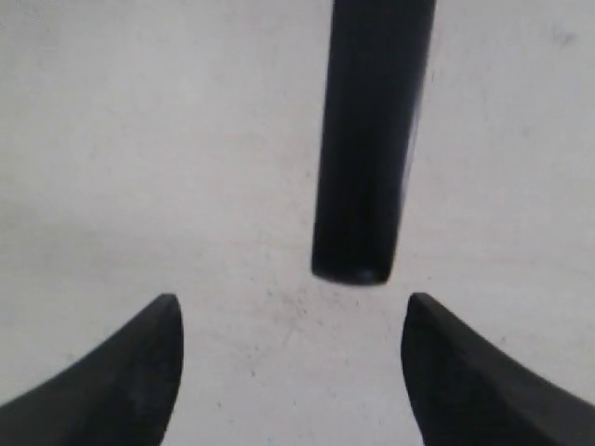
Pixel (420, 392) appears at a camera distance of 10.6 centimetres.
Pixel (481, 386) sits 7.7 centimetres from the camera.
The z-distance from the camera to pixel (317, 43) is 15.6 centimetres.
